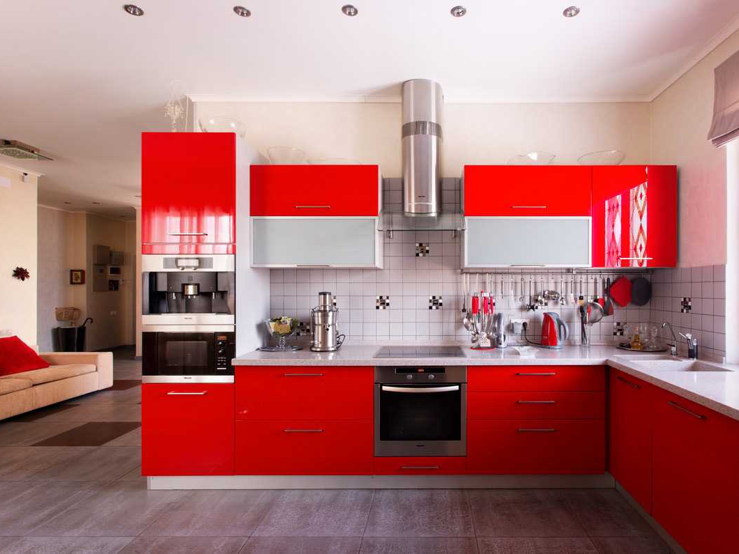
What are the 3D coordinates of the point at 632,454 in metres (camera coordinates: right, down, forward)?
(1.43, 0.96, 2.23)

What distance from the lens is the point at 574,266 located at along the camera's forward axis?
2.74 meters

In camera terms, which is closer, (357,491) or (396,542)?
(396,542)

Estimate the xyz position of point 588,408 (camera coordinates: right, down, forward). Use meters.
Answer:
(1.33, 0.80, 2.50)

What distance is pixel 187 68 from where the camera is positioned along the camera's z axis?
283 cm

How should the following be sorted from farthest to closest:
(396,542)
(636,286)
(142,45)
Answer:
(636,286) → (142,45) → (396,542)

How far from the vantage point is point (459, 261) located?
10.3 ft

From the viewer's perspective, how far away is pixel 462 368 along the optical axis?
254 centimetres

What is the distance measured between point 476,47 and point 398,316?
186cm

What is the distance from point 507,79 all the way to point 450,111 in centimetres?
48

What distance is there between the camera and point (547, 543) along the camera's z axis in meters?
2.03

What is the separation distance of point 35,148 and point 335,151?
11.3 feet

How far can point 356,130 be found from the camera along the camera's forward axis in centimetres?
321

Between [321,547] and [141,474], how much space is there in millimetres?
1501

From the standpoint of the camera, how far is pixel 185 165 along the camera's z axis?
2.63 meters

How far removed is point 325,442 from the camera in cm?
259

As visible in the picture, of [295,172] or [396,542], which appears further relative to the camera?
[295,172]

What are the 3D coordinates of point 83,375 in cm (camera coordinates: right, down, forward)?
(-324, 111, 492)

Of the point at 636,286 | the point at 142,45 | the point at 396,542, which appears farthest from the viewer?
the point at 636,286

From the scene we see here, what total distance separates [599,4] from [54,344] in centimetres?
903

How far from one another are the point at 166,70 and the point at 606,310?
3500mm

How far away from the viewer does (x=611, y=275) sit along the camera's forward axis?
10.1ft

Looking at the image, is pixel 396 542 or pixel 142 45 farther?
pixel 142 45
